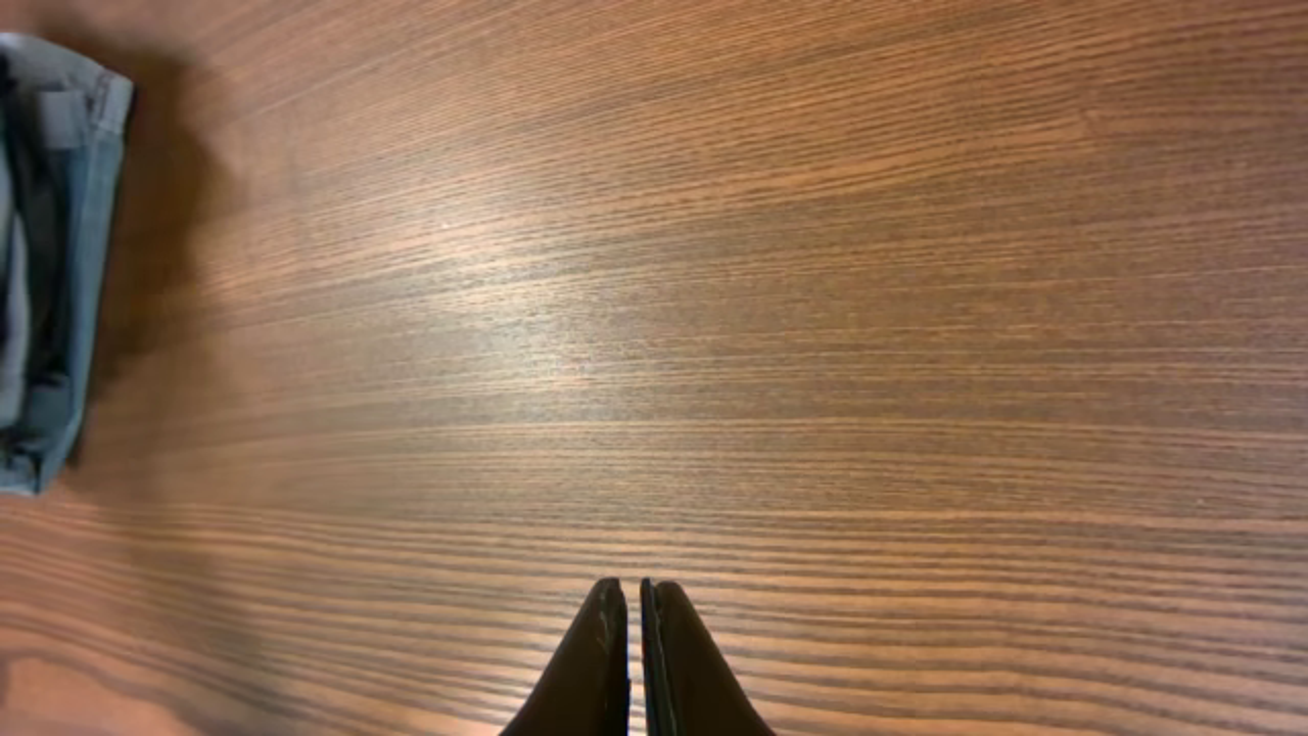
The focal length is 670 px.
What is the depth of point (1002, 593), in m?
0.226
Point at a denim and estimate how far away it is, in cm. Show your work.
Position in the image: (70, 99)
Edges: (66, 50), (66, 458)
Apparent span = 458 - 50 = 408 px
Actual span ~ 25.4 cm
Depth = focal length * actual span / apparent span = 670 * 25.4 / 408 = 41.7 cm
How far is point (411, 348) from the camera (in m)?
0.325
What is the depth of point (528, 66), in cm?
29.8
